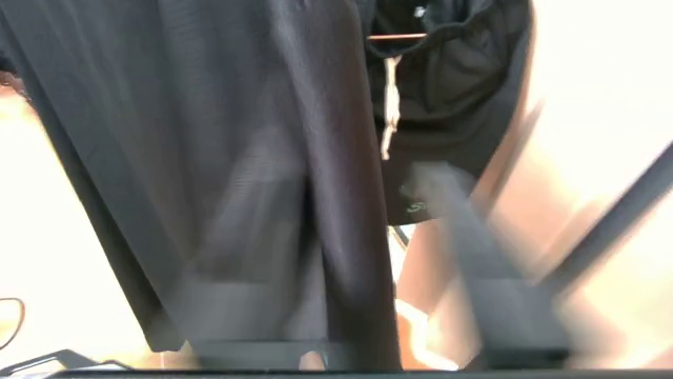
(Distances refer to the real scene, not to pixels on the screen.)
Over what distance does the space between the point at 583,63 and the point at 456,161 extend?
0.233 metres

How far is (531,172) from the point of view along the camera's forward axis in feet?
2.036

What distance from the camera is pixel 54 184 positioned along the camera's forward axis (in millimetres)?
1354

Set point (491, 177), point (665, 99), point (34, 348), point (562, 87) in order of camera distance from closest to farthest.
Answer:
point (665, 99) < point (562, 87) < point (491, 177) < point (34, 348)

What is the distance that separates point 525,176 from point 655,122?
0.746ft

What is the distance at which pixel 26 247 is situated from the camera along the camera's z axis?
1.158 metres

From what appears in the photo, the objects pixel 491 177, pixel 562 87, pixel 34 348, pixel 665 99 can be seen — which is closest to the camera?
pixel 665 99

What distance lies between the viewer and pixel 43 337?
97.0 centimetres

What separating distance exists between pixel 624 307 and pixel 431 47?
0.519 meters

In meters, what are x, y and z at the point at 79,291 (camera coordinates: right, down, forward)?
(-0.802, 0.325, 1.072)

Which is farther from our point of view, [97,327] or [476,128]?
[97,327]

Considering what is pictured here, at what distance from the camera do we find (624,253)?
52.1 centimetres

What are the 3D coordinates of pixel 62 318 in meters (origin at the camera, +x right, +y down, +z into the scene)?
(-0.808, 0.389, 1.011)

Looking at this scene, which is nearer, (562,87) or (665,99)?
(665,99)

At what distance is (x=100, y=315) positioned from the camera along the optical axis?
102.5 cm

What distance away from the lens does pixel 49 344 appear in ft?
3.143

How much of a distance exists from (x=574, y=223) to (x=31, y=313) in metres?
1.423

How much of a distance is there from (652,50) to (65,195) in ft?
5.652

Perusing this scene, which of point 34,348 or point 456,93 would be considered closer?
point 456,93

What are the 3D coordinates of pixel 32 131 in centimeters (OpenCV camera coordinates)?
(-138.1, -26.8, 155.5)

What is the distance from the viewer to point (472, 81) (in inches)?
20.96

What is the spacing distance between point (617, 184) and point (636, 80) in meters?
0.144

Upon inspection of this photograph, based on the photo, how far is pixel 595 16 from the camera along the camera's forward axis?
453 mm
